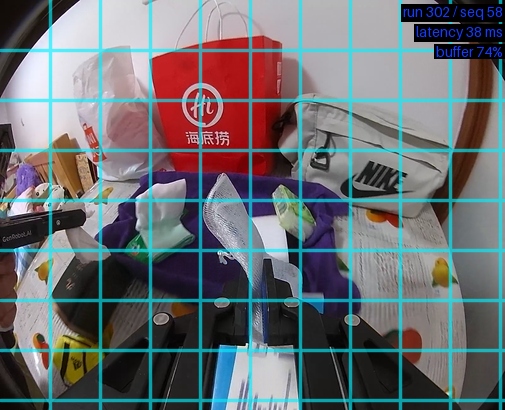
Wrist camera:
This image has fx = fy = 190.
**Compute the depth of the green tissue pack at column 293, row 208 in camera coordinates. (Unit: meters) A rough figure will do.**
0.24

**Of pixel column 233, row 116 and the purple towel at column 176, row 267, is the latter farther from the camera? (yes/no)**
no

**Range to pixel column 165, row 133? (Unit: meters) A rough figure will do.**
0.36

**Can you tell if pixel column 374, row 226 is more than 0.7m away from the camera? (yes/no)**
no

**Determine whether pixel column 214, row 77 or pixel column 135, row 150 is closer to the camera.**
pixel column 214, row 77

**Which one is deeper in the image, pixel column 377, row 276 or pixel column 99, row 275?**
pixel column 377, row 276

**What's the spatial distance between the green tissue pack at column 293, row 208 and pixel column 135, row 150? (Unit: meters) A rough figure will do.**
0.35

